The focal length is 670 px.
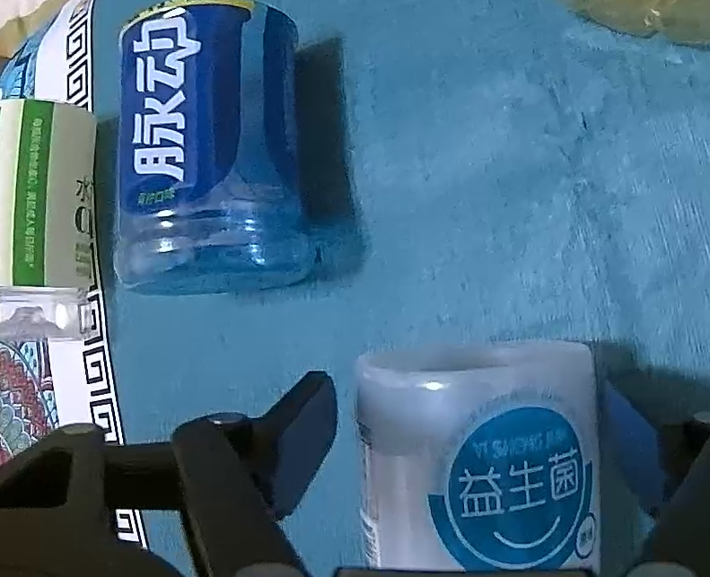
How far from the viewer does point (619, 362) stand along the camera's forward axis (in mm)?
169

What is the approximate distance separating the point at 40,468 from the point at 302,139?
167 mm

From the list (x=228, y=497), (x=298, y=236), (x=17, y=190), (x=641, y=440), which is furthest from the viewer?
(x=17, y=190)

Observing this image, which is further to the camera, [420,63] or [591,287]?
[420,63]

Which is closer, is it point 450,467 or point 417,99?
point 450,467

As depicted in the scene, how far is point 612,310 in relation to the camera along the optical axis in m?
0.170

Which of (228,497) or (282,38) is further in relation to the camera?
(282,38)

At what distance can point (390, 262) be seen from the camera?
21.1 centimetres

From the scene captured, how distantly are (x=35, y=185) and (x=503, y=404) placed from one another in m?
0.228

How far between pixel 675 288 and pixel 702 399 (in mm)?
31

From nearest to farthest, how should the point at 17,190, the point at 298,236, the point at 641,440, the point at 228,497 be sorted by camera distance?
the point at 228,497 < the point at 641,440 < the point at 298,236 < the point at 17,190

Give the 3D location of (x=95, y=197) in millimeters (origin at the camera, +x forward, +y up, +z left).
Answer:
(307, 41, 127)

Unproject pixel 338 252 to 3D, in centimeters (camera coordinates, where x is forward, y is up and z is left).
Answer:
(22.2, 1.2, 0.5)

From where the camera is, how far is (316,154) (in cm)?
22.8

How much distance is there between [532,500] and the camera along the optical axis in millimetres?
131

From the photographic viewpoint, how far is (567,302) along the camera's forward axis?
6.98 inches

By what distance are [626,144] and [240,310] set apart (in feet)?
0.493

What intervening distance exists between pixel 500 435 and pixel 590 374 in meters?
0.028

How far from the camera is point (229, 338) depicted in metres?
0.254

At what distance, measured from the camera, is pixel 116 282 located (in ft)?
0.980

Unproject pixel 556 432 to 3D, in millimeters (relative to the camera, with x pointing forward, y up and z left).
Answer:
(133, -30, -41)

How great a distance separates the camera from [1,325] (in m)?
0.274

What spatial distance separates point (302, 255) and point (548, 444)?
98mm
